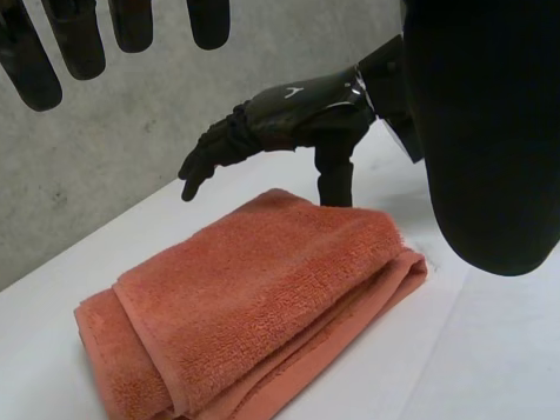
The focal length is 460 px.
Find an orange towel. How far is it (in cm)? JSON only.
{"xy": [213, 332], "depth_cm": 26.5}
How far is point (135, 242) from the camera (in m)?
0.61
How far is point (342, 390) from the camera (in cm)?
27.1
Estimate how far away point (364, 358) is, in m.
0.29
